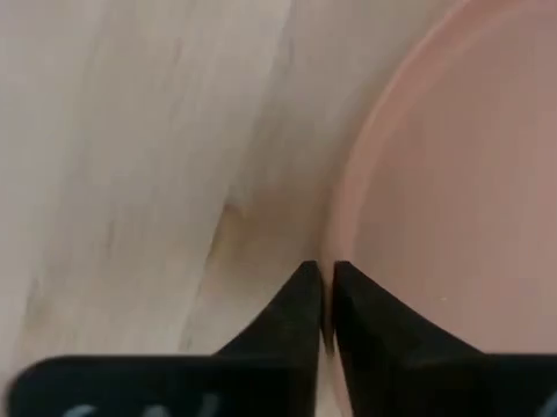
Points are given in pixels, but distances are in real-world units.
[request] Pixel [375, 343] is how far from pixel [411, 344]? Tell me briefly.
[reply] About 0.009 m apart.
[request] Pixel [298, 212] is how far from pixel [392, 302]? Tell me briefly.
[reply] About 0.039 m apart.
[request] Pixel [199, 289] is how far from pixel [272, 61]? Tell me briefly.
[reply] About 0.066 m apart.
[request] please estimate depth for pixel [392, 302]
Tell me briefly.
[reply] Maybe 0.077 m.
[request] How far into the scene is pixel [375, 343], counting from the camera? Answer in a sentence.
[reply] I'd estimate 0.067 m.
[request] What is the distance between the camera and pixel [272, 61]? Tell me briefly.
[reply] Approximately 0.101 m.
